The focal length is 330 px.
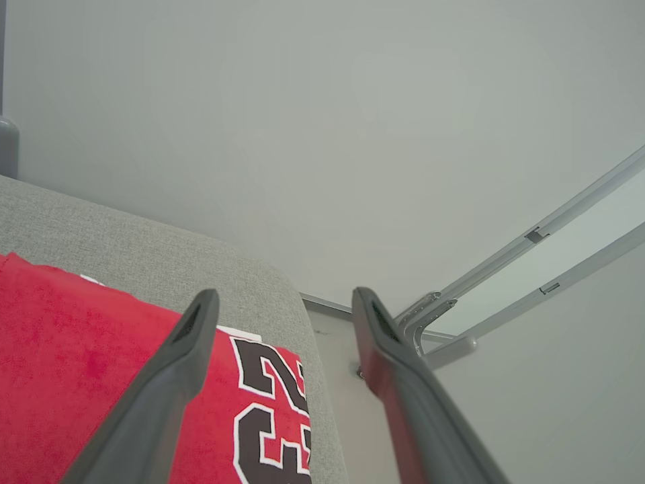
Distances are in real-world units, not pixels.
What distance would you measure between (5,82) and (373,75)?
0.49 metres

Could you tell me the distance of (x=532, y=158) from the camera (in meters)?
0.64

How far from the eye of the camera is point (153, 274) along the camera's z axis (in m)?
0.26

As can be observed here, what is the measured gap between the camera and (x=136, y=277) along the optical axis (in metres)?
0.25

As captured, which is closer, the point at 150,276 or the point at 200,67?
the point at 150,276

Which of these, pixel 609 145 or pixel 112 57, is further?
pixel 609 145

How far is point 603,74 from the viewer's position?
55.5cm

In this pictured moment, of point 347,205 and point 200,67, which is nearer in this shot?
point 200,67

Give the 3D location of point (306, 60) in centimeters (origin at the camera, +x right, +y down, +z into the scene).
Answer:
(-2.4, -24.5, 46.8)

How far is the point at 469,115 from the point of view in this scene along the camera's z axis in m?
0.57

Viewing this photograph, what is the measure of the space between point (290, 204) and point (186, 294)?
38.2cm

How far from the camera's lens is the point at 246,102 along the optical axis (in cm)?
48.6

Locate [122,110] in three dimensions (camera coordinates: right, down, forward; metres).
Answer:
(-0.283, -0.187, 0.450)

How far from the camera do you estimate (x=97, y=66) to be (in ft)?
1.33

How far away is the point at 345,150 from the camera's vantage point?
56.9cm

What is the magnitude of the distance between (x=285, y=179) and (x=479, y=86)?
323 millimetres

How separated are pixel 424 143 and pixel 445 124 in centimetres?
4.0

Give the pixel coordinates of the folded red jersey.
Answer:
[38, 376]
